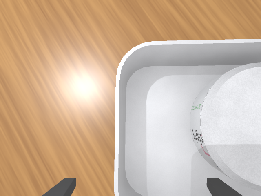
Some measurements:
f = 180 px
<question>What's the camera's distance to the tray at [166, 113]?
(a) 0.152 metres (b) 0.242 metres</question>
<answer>a</answer>
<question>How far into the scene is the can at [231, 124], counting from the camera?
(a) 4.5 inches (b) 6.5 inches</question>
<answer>a</answer>
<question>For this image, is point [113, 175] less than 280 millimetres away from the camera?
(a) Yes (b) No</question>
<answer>a</answer>
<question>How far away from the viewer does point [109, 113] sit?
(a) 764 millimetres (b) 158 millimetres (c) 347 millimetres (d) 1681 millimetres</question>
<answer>b</answer>
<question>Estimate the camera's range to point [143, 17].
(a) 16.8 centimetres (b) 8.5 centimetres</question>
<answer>a</answer>
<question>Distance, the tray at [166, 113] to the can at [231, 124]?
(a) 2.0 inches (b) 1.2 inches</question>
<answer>a</answer>
